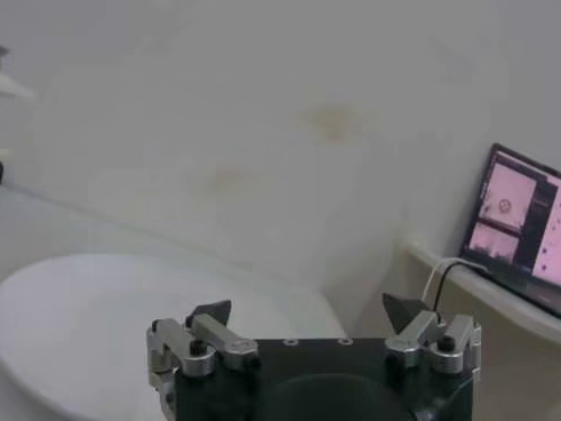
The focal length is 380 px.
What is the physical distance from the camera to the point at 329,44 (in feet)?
2.301

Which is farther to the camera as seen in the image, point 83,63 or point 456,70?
point 456,70

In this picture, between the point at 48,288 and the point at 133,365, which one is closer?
the point at 133,365

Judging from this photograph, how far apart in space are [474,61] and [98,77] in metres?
0.718

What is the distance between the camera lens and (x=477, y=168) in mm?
790

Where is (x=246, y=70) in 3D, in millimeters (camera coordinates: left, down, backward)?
(62, -253, -688)

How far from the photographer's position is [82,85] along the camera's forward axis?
0.667m

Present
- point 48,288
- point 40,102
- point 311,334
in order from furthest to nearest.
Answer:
point 40,102
point 311,334
point 48,288

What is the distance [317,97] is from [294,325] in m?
0.417

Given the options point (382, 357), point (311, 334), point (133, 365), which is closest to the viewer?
point (382, 357)

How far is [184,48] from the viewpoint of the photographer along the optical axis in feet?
2.197

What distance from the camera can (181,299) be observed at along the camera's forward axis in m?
0.486

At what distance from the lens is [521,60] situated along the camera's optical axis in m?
0.765

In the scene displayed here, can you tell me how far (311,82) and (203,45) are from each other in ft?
0.667

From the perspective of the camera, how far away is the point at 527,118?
0.789 m

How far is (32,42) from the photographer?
0.649 m

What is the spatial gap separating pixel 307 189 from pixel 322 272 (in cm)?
17.7

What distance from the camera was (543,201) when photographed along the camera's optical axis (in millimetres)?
804

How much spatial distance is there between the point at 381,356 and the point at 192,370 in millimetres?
76

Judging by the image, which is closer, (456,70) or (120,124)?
(120,124)

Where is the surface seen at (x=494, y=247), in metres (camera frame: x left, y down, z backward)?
(-0.451, 0.078, -0.775)

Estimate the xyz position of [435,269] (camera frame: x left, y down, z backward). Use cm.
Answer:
(-26.9, 10.2, -64.1)

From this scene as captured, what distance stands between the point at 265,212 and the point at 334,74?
291mm
